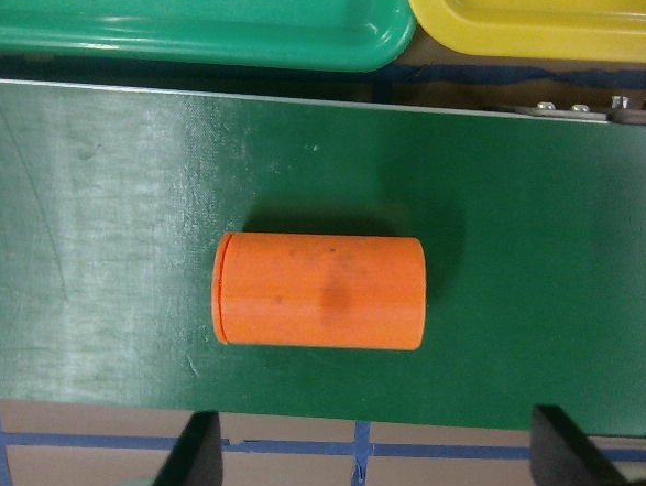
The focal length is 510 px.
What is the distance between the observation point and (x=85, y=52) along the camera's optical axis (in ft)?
0.805

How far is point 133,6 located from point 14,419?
0.273m

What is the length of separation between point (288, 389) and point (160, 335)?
6.5 cm

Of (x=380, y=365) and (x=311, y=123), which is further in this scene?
(x=380, y=365)

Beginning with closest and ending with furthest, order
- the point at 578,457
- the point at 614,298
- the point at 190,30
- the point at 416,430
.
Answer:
the point at 578,457 < the point at 614,298 < the point at 190,30 < the point at 416,430

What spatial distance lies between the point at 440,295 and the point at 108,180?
152mm

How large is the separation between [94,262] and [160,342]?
0.153ft

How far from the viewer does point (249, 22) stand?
0.855ft

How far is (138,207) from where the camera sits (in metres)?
0.221

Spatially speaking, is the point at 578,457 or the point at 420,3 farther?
the point at 420,3

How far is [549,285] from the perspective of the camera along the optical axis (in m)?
0.226

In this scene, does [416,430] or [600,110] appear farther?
[416,430]

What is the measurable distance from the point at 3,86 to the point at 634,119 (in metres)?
0.255

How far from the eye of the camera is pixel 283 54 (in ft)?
0.795

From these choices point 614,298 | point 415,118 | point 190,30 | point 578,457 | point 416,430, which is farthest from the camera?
point 416,430

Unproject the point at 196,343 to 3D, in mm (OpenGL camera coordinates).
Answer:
(-59, -47, -240)

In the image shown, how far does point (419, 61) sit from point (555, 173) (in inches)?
3.82

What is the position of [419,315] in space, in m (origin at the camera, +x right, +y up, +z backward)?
(0.037, -0.028, -0.196)

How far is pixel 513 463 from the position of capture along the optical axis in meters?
0.343

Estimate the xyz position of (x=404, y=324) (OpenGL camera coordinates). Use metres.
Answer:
(0.031, -0.031, -0.198)

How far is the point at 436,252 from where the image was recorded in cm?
22.3

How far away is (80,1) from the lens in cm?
26.0

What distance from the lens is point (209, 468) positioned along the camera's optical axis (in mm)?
134
